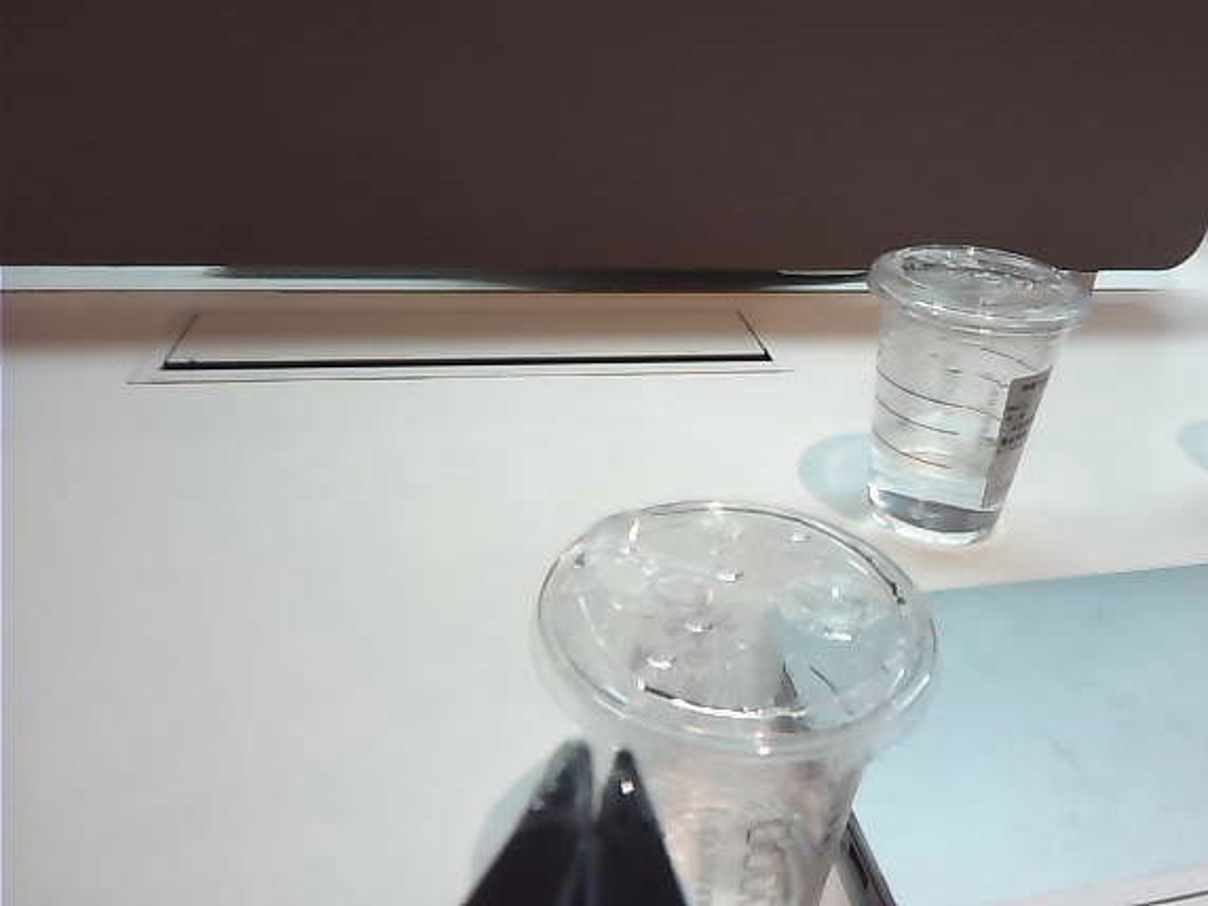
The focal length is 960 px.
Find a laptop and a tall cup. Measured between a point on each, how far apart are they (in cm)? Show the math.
Laptop: pixel (1124, 727), depth ≈ 32.3 cm
Tall cup: pixel (974, 326), depth ≈ 40.3 cm
Offset across the image ≈ 14.3 cm
Depth offset = 40.3 − 32.3 = 8.0 cm
Straight-line distance = √(offset across the image² + depth offset²) = √(14.3² + 8.0²) = 16.4 cm
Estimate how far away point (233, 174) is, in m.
0.656
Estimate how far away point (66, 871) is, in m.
0.276
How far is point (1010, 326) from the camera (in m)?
0.404
